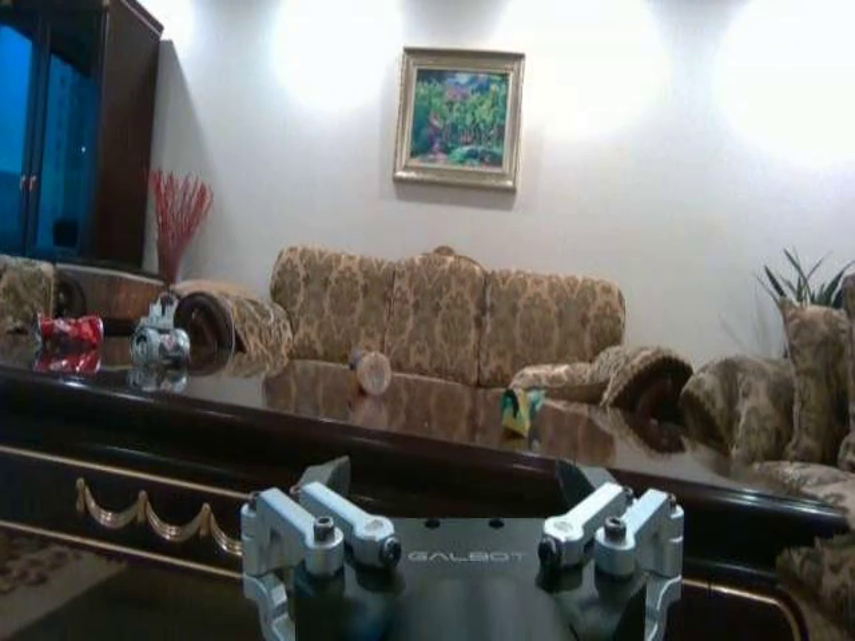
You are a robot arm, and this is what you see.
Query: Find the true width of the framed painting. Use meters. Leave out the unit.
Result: 0.8
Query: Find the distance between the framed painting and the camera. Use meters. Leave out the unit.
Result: 2.7
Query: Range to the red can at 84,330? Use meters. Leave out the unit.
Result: 1.0
